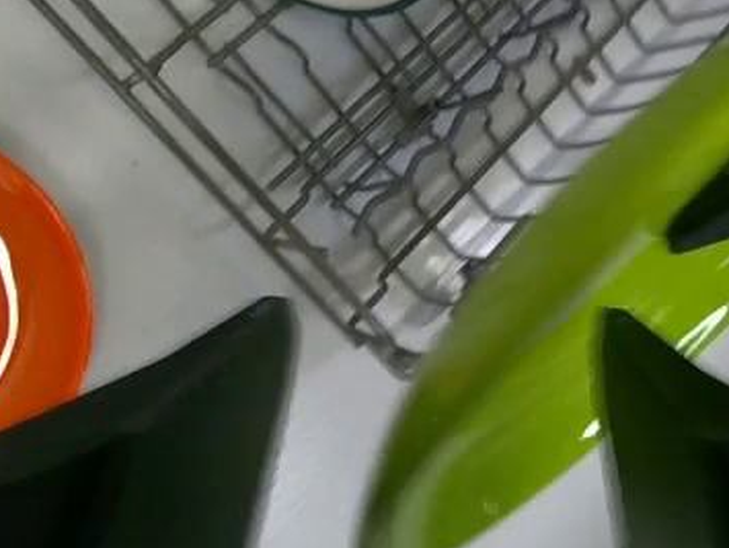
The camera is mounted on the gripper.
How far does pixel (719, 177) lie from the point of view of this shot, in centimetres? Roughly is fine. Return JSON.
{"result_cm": 14}
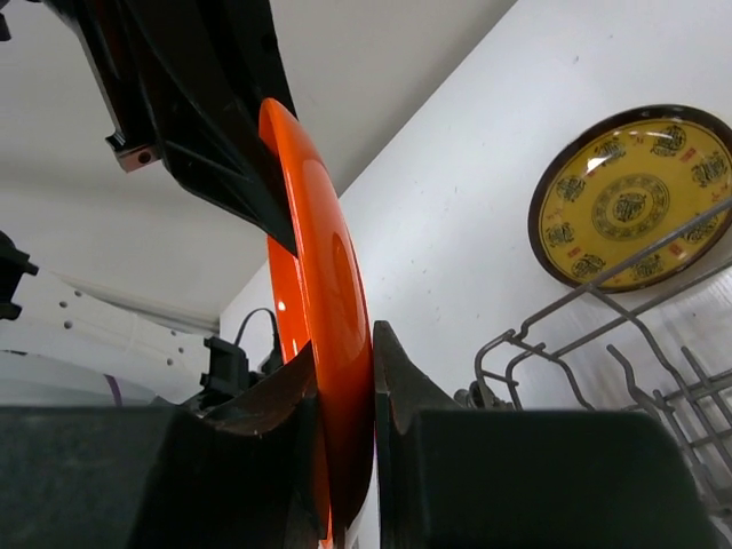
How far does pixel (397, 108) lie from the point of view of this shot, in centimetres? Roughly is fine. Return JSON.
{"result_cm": 63}
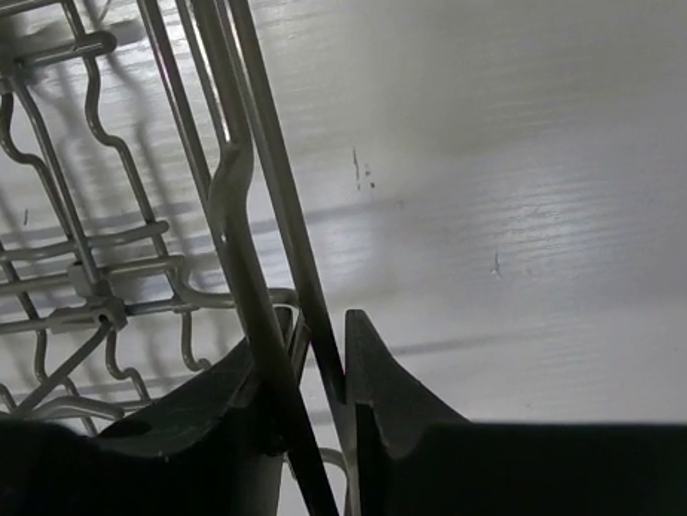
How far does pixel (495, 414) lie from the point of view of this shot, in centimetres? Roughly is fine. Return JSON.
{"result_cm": 22}
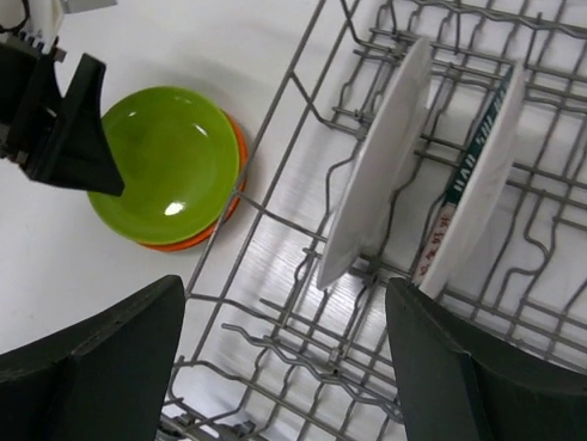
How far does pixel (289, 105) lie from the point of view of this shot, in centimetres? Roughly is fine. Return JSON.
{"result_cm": 45}
